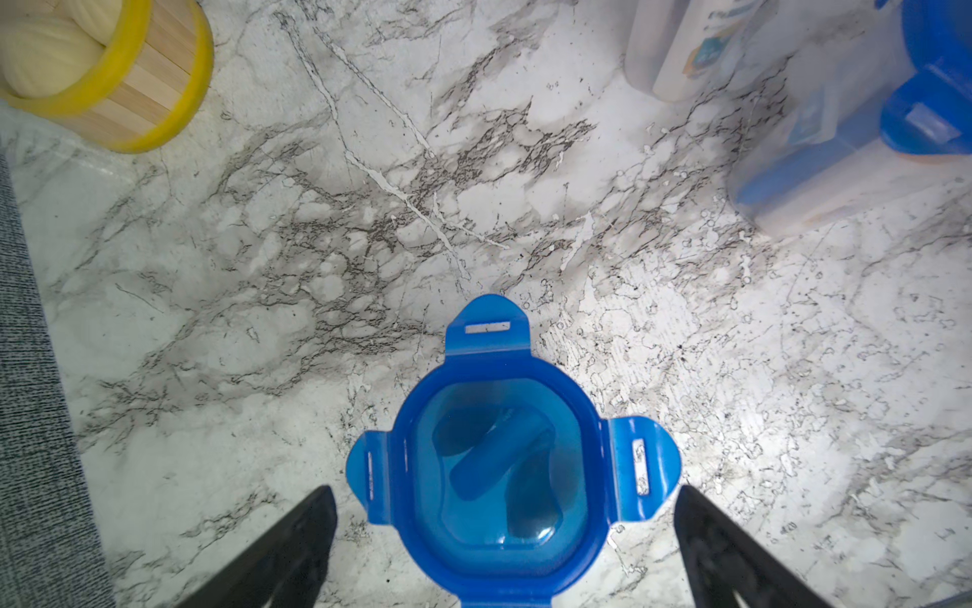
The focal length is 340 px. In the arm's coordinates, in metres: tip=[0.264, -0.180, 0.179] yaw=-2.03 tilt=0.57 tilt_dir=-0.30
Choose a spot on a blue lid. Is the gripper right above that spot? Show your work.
Blue lid: pixel (501, 480)
Going straight down, the gripper lands at: (504, 467)
Offset right in the picture ≈ -0.001 m
Offset up in the picture ≈ -0.005 m
Picture right, in the arm's axes = (cos(yaw), sin(yaw)) = (cos(-2.03), sin(-2.03)) = (-0.443, -0.896)
Picture up, in the arm's axes = (-sin(yaw), cos(yaw)) = (0.896, -0.443)
Move = offset right · picture right + offset up · picture up = -0.001 · (-0.443, -0.896) + (-0.005) · (0.896, -0.443) = (-0.004, 0.003) m
New position = tip + move = (0.264, -0.180) + (-0.004, 0.003) = (0.260, -0.177) m
Length of the move = √((-0.004)² + 0.003²) = 0.005 m
Lined up (within 0.02 m)? 0.005 < 0.02, so yes
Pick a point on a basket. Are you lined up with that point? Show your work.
Basket: pixel (133, 102)
Going straight down, the gripper lands at: (504, 467)
Offset right in the picture ≈ -0.318 m
Offset up in the picture ≈ 0.228 m
Picture right, in the arm's axes = (cos(yaw), sin(yaw)) = (cos(-2.03), sin(-2.03)) = (-0.443, -0.896)
Picture up, in the arm's axes = (-sin(yaw), cos(yaw)) = (0.896, -0.443)
Move = offset right · picture right + offset up · picture up = -0.318 · (-0.443, -0.896) + 0.228 · (0.896, -0.443) = (0.345, 0.184) m
New position = tip + move = (0.264, -0.180) + (0.345, 0.184) = (0.609, 0.004) m
Length of the move = √(0.345² + 0.184²) = 0.391 m
Lined up (within 0.02 m)? 0.391 ≥ 0.02, so no
